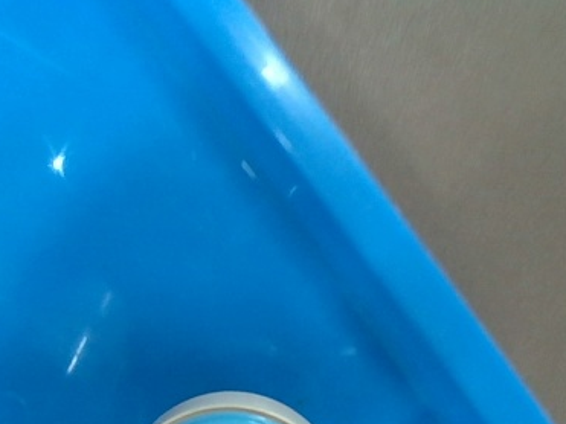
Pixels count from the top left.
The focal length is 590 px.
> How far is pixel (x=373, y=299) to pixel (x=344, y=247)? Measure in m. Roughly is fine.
about 0.02 m
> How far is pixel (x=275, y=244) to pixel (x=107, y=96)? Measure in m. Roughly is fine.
about 0.07 m
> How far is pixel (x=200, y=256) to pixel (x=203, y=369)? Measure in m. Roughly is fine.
about 0.04 m
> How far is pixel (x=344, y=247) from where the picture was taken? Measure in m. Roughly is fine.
about 0.17 m
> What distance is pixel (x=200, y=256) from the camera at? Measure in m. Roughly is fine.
about 0.18 m
